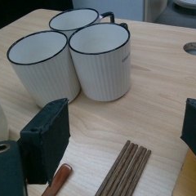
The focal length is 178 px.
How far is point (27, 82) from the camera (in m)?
0.247
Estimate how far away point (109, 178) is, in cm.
20.6
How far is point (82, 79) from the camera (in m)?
0.266
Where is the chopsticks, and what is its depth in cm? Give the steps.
Pixel: (123, 171)
Edges: (111, 166), (137, 181)
Size in pixels = √((137 - 111)² + (181 - 166)²) = 30 px
Actual size ≈ 3.4 cm
Distance from the camera = focal length × actual size / size in pixels = 178 × 3.4 / 30 = 20.2 cm
